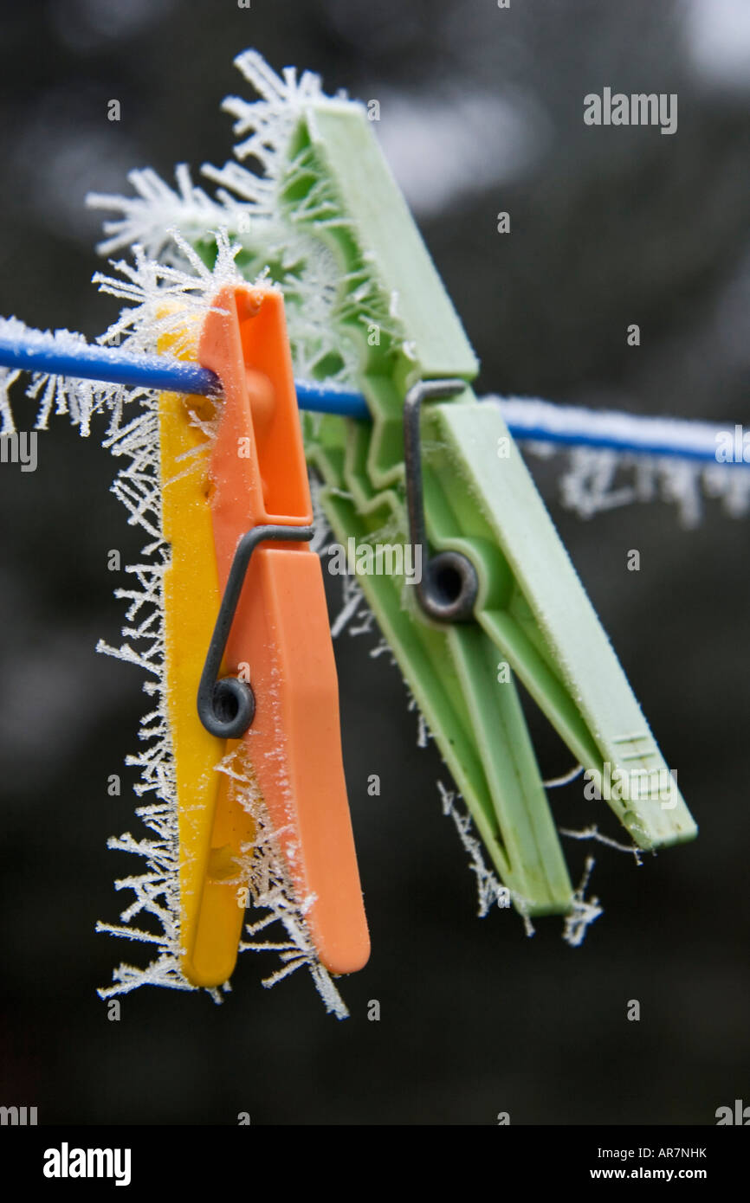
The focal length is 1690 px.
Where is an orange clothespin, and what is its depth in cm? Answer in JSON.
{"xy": [268, 652], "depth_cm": 14.9}
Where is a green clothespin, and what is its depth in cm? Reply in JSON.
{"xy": [462, 530], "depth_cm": 17.6}
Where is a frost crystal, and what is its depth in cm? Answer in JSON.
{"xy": [582, 910], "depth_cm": 17.3}
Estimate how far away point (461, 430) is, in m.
0.17
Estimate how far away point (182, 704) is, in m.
0.15
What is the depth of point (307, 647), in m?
0.15
